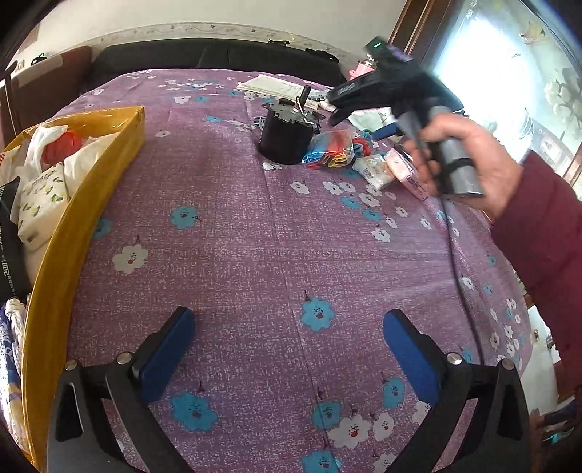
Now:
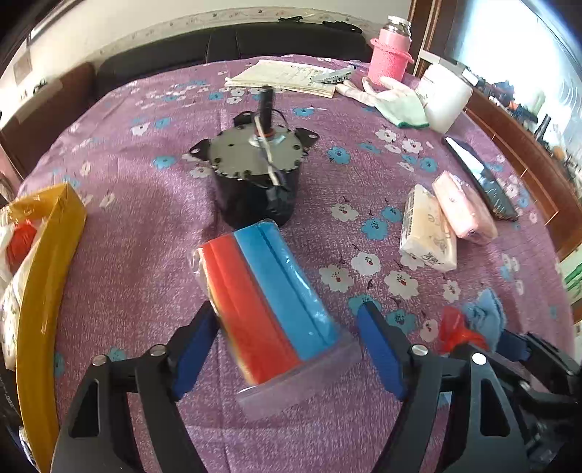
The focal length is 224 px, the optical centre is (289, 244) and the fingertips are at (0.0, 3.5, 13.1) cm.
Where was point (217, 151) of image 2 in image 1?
[275, 110]
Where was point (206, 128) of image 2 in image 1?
[236, 109]
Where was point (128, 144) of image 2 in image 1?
[172, 107]
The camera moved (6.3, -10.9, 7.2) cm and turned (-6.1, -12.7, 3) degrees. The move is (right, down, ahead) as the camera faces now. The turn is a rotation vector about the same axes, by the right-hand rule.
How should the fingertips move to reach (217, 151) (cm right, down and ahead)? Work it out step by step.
In image 1: (275, 110)
Lens distortion: large, but it mostly cancels out here
Corrected for the turn = (275, 110) rotated by (6.1, 12.7, -3) degrees = (318, 74)
Parallax in x = 318 − 217 = 101 px
Pixels from centre = 318 − 289 = 29 px
Depth = (focal length × move right − pixels from centre × move ahead) ÷ parallax = (224 × 6.3 − 29 × 7.2) ÷ 101 = (1411.2 − 208.8) ÷ 101 = 1202.4 ÷ 101 = 11.9 cm
Right of the camera ≈ -4.3 cm
Down from the camera ≈ -5.5 cm
Offset = (right, down, depth) − fingertips = (-4.3, -5.5, 11.9) − (0.0, 3.5, 13.1) = (-4.3, -9.0, -1.2) cm
If I closed now, would that point be between the fingertips? no
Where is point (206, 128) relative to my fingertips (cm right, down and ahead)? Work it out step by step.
In image 1: (236, 109)
Lens distortion: large, but it mostly cancels out here
Corrected for the turn = (236, 109) rotated by (6.1, 12.7, -3) degrees = (277, 81)
Parallax in x = 277 − 206 = 71 px
Pixels from centre = 277 − 289 = -12 px
Depth = (focal length × move right − pixels from centre × move ahead) ÷ parallax = (224 × 6.3 − (-12) × 7.2) ÷ 71 = (1411.2 − (-86.4)) ÷ 71 = 1497.6 ÷ 71 = 21.1 cm
Right of the camera ≈ -9.2 cm
Down from the camera ≈ -12.9 cm
Offset = (right, down, depth) − fingertips = (-9.2, -12.9, 21.1) − (0.0, 3.5, 13.1) = (-9.2, -16.4, 8.0) cm
If I closed now, would that point be between the fingertips? no
